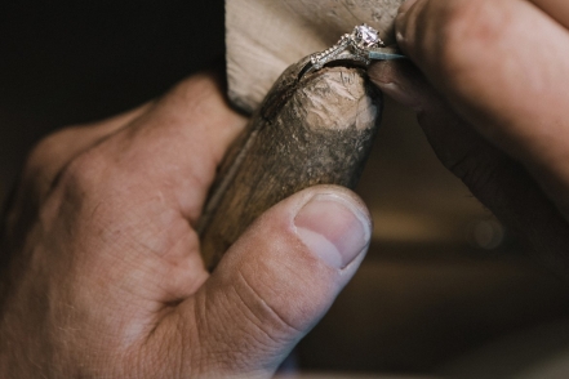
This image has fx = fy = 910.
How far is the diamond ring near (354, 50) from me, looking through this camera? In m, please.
The depth is 0.217 m.
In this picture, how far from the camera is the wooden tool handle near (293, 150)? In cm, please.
About 22.3 cm.
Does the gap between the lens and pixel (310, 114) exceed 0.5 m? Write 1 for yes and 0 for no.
0
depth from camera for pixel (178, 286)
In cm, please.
25.1 cm.
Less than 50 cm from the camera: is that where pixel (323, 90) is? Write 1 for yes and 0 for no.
1
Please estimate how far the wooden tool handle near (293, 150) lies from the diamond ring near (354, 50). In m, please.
Estimated: 0.029 m.
